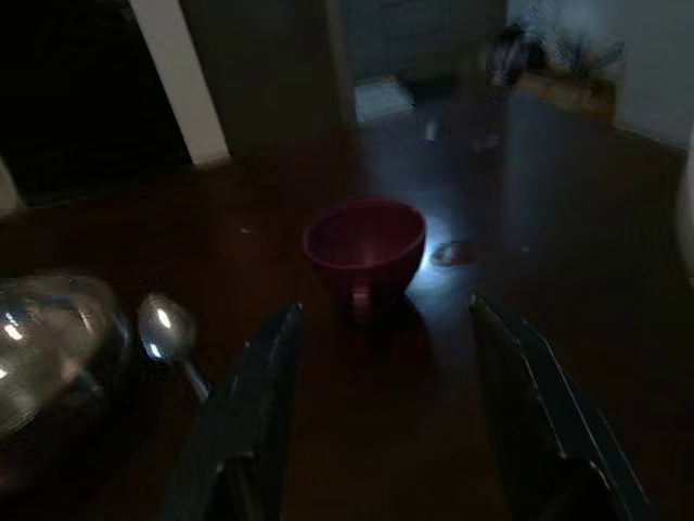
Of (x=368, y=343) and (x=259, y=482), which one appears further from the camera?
(x=368, y=343)

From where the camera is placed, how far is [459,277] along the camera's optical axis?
0.379 metres

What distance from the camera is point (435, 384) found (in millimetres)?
295

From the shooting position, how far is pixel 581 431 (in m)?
0.068

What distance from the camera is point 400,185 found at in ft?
1.735

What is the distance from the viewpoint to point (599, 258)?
0.377 m

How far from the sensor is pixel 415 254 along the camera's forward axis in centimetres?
32.9

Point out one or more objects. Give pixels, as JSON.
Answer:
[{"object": "steel bowl", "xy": [50, 357]}]

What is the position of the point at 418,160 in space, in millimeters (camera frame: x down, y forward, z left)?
(-128, 576, -87)

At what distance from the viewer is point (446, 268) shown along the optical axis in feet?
1.275

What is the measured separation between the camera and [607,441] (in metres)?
0.067

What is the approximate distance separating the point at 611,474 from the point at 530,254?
0.351 metres

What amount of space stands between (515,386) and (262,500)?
48 mm

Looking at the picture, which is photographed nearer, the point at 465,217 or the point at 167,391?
the point at 167,391

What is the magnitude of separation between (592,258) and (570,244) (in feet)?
0.078

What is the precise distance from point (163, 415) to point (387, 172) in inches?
14.89

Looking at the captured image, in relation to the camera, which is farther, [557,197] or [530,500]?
[557,197]

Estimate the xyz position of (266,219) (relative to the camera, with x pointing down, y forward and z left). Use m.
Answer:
(-0.045, 0.509, 0.095)
